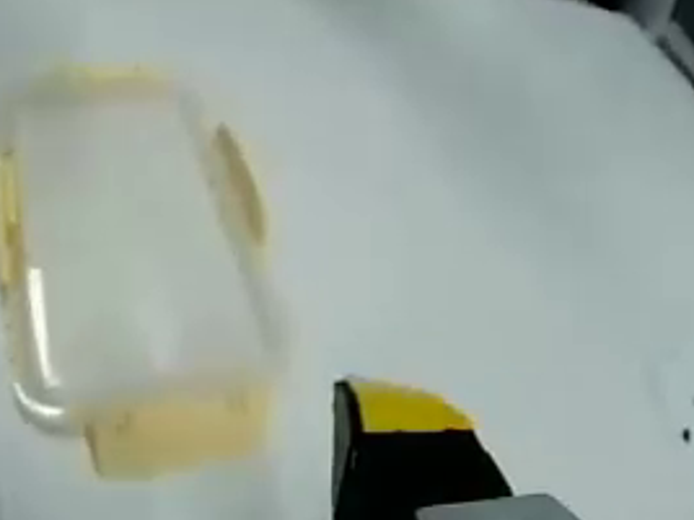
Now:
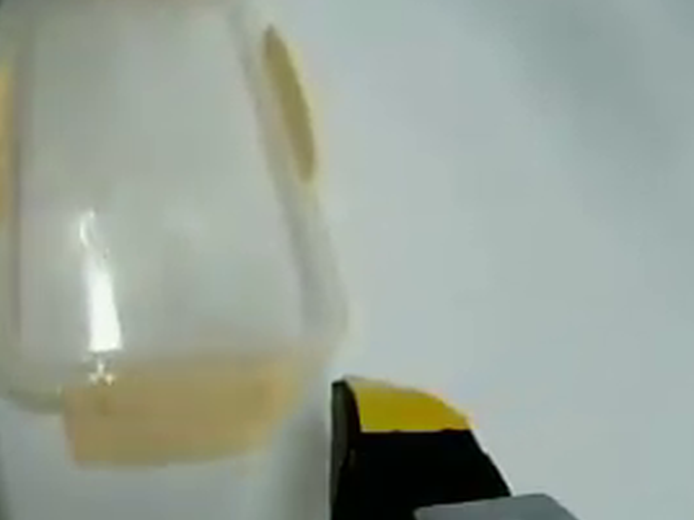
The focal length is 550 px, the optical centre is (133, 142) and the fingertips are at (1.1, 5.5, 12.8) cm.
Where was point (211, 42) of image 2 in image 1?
[164, 132]
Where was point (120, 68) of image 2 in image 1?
[87, 159]
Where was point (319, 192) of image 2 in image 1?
[270, 255]
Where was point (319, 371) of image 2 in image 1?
[280, 388]
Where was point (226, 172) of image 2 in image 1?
[187, 239]
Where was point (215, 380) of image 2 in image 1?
[195, 400]
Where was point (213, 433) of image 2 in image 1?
[205, 445]
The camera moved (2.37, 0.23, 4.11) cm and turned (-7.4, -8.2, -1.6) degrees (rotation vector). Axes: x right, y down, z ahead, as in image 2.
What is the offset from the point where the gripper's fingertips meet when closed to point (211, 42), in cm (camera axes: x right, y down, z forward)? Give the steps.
Same point in image 1: (164, 132)
Lens distortion: small
Corrected for the turn = (164, 132) rotated by (7.4, 8.2, 1.6) degrees = (246, 61)
Parallax in x = 246 - 211 = 35 px
Pixels from centre = 246 - 133 = 113 px
Depth = (focal length * move right - pixels from centre * move ahead) / parallax = (550 * 2.37 - 113 * 4.11) / 35 = (1303.5 - 464.43) / 35 = 839.07 / 35 = 24.0 cm
Right of the camera = (x - centre x) * depth / focal length = (211 - 133) * 24.0 / 550 = 3.4 cm
Down from the camera = (y - centre y) * depth / focal length = (42 - 142) * 24.0 / 550 = -4.4 cm
Offset = (right, down, depth) - fingertips = (3.4, -4.4, 24.0) - (1.1, 5.5, 12.8) = (2.3, -9.9, 11.2) cm
Between the fingers? no
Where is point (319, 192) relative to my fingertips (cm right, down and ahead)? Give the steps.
Same point in image 1: (270, 255)
Lens distortion: too large to triangulate
Depth by eye ~ 18.6 cm
Right of the camera ~ 6.6 cm
Down from the camera ~ 1.8 cm
Offset = (right, down, depth) - fingertips = (6.6, 1.8, 18.6) - (1.1, 5.5, 12.8) = (5.5, -3.7, 5.8) cm
Between the fingers? no
